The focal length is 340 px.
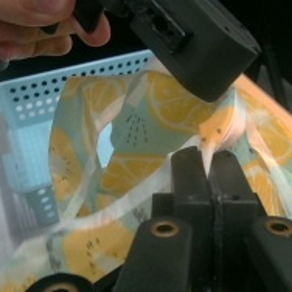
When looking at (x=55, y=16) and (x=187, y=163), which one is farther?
(x=55, y=16)

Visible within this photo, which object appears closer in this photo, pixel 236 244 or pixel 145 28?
pixel 236 244

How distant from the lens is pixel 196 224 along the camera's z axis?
78 millimetres

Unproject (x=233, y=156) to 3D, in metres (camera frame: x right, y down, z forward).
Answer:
(0.028, 0.003, 0.107)

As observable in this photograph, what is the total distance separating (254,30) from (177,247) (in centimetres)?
154.8

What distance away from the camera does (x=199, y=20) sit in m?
0.101

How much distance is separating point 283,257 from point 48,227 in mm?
394

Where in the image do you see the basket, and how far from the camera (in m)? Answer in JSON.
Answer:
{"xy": [36, 92], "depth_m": 0.527}

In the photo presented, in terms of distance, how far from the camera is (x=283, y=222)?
7.1 centimetres

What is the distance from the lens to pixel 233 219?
3.02 inches

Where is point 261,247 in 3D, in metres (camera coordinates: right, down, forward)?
(0.022, 0.020, 0.063)

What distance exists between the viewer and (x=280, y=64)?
1.432 metres

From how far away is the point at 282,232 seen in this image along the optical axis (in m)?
0.068

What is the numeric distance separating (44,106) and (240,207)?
0.501m

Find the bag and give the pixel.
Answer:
(152,125)

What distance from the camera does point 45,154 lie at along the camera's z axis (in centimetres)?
50.5

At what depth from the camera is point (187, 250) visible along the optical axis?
0.063 meters

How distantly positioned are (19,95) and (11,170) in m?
0.176

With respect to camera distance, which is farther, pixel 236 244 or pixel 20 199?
pixel 20 199
